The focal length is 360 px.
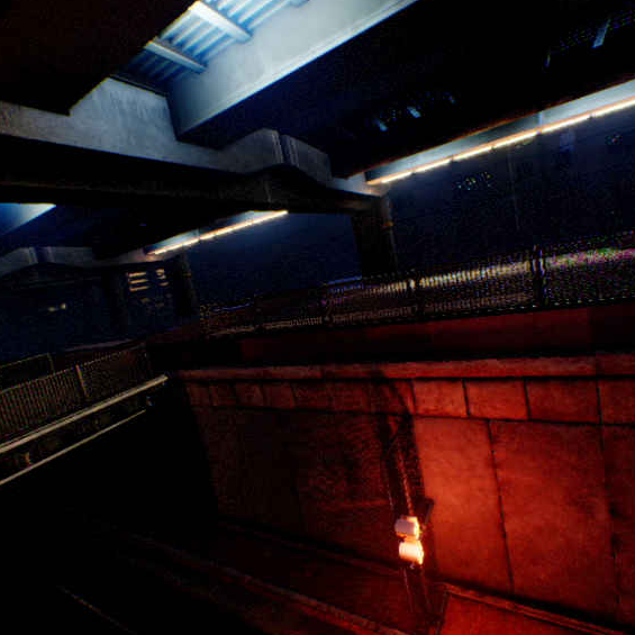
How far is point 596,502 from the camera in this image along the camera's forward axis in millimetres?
7630

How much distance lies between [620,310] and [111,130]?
41.3ft

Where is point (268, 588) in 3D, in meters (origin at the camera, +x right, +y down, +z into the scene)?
(-1.48, 8.02, 10.65)

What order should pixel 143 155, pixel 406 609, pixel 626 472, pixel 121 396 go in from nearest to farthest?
1. pixel 626 472
2. pixel 406 609
3. pixel 143 155
4. pixel 121 396

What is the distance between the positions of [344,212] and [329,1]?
19506mm

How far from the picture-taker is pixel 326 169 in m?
20.5

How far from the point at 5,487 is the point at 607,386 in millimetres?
28993

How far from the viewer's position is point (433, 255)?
3959cm

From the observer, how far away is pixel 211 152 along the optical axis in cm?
1280

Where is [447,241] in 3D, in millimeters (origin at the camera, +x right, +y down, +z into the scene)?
(13777, -8130, 38550)

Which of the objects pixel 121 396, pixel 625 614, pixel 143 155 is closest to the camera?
pixel 625 614

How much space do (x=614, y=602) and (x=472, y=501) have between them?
318cm

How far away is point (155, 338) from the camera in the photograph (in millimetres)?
18432

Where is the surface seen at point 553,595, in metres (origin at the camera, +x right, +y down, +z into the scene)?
(5.43, 6.40, 8.49)

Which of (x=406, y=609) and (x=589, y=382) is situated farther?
(x=406, y=609)

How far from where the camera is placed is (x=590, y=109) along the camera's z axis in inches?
752

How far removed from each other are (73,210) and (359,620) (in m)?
19.7

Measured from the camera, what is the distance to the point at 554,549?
823 cm

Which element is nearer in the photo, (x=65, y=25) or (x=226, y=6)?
(x=65, y=25)

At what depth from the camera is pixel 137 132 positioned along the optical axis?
10298 millimetres

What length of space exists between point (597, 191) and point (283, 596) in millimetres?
38221

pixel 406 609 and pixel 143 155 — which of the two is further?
pixel 143 155

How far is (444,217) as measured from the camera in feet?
125
